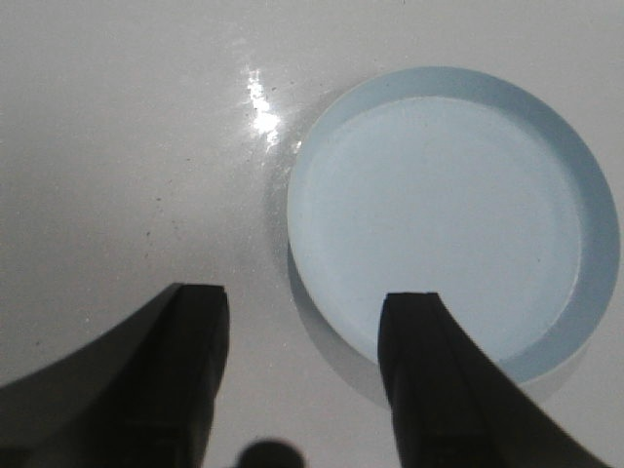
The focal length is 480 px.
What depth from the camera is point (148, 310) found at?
0.098 metres

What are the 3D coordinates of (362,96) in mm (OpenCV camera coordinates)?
(31, -73, 302)

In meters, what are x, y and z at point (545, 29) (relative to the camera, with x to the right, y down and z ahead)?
(0.159, -0.125, 0.330)

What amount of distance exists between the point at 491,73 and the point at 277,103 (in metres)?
0.143

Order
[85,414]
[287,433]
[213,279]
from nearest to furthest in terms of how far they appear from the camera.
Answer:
[85,414] → [287,433] → [213,279]

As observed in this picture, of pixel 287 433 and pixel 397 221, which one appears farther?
pixel 397 221

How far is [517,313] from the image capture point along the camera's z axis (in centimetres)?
26.6

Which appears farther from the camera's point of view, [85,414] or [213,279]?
[213,279]

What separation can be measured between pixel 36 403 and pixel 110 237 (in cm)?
21.5

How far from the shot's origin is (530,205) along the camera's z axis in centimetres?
28.7

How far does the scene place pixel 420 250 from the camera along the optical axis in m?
0.274

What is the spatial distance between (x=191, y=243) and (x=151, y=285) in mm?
31

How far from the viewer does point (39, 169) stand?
0.280 meters

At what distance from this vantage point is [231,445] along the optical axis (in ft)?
0.781

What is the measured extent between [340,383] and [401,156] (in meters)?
0.137

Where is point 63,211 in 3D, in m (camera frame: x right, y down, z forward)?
(-0.141, -0.001, 0.273)

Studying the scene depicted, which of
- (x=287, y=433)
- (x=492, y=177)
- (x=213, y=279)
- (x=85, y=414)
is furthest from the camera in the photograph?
(x=492, y=177)

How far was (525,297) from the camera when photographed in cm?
26.9

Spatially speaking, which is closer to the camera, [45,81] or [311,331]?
[311,331]

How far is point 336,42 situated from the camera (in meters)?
0.319

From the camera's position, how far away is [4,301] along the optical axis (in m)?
0.255

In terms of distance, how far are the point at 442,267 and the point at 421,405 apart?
0.203 meters

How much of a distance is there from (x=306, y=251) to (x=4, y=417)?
0.204 m
